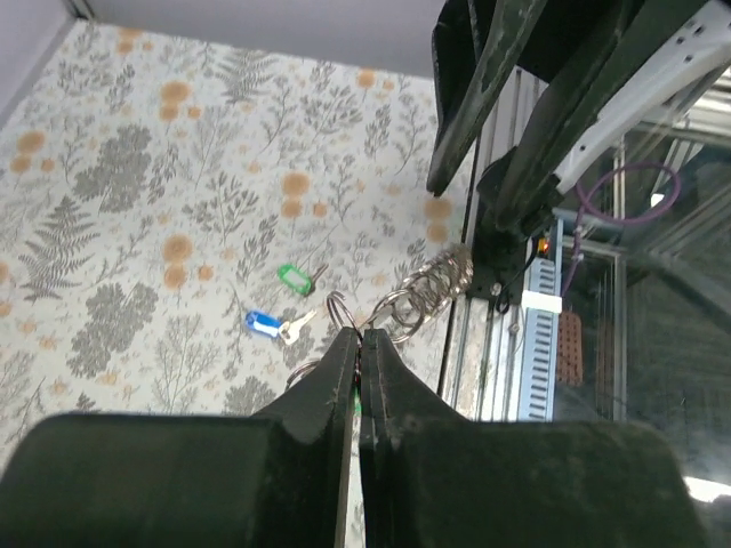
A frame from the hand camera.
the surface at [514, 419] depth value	535 millimeters
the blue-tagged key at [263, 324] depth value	537 millimeters
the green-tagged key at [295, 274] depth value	570 millimeters
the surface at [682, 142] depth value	687 millimeters
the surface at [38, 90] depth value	692 millimeters
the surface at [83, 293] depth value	559 millimeters
